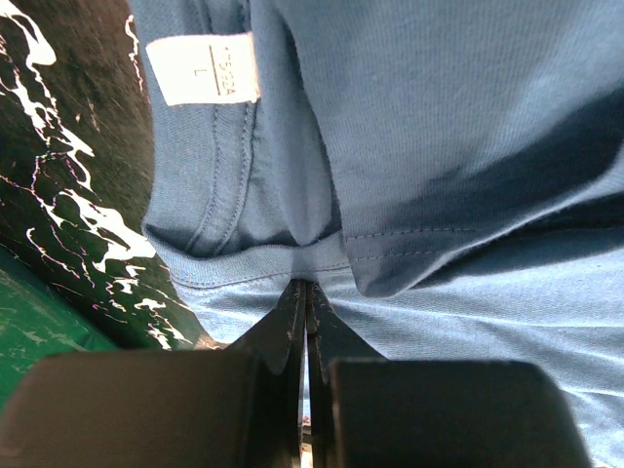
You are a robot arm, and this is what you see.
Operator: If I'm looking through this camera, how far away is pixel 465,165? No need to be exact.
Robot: About 9 centimetres.
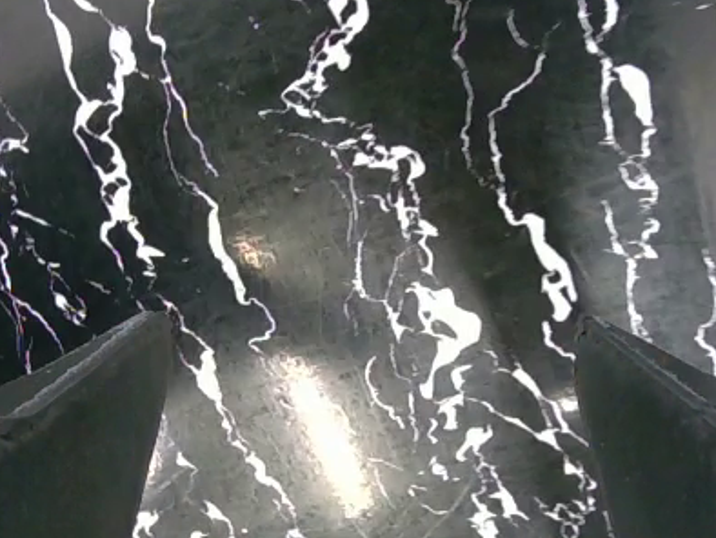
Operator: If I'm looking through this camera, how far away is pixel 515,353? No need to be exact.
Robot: About 33 centimetres.
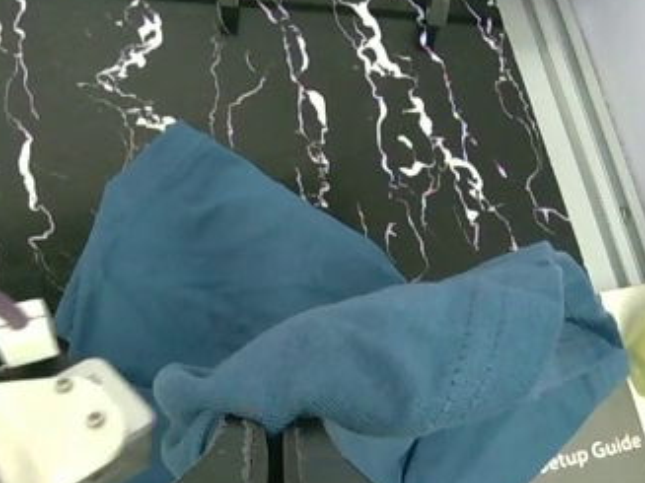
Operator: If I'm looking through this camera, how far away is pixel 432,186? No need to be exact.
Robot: About 53 centimetres.
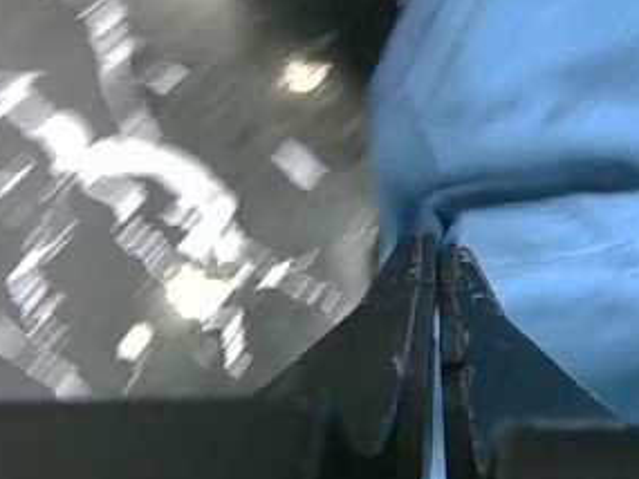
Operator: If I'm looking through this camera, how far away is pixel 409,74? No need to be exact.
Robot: About 14 centimetres.
